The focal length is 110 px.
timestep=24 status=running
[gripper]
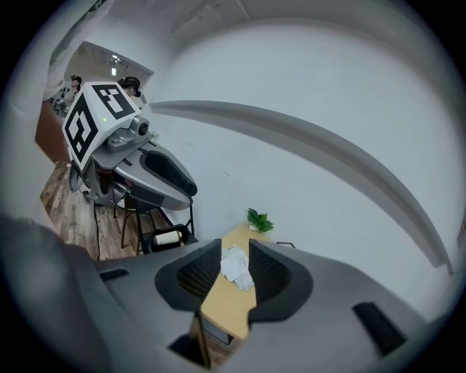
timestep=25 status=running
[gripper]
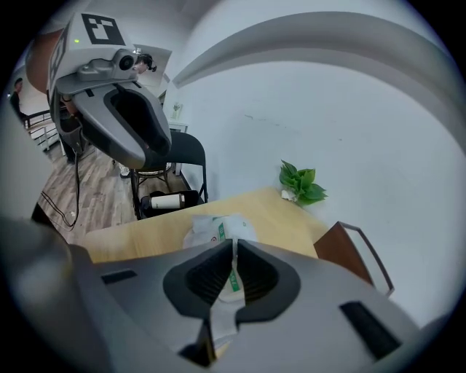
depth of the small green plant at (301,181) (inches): 14
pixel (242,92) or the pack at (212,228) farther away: pixel (242,92)
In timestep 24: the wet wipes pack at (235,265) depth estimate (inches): 15
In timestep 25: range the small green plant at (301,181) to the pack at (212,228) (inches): 13
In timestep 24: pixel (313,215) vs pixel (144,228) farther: pixel (144,228)
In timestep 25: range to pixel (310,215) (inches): 15
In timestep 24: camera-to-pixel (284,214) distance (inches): 28
